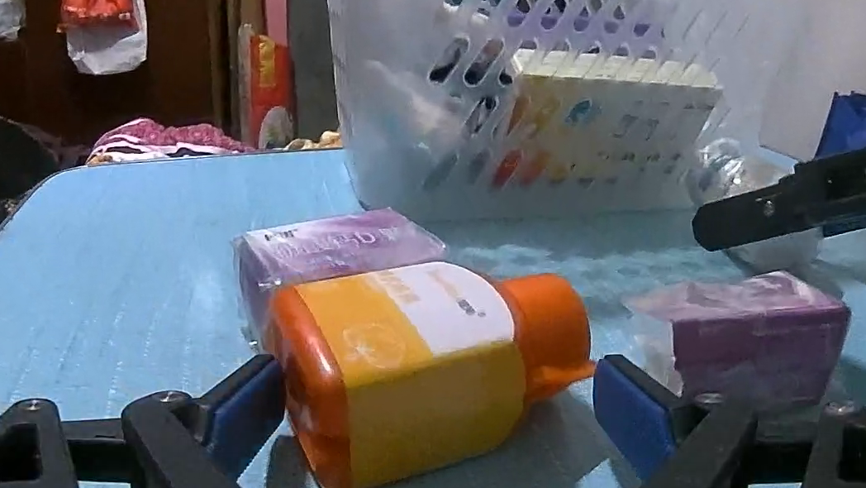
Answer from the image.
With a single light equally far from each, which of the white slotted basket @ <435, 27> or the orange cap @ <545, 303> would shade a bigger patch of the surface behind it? the white slotted basket
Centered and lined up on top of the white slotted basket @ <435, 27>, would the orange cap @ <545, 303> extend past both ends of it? no
